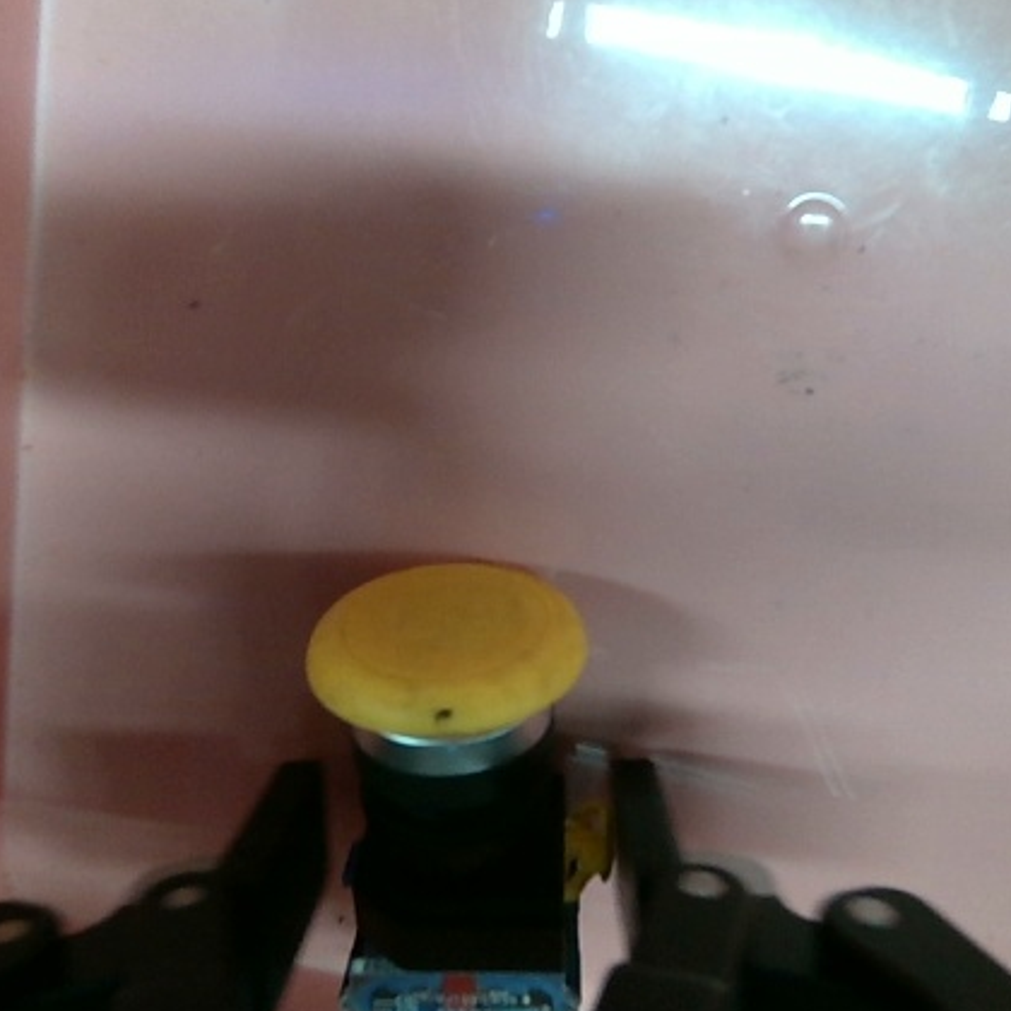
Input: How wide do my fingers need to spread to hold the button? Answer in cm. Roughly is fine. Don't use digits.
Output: four centimetres
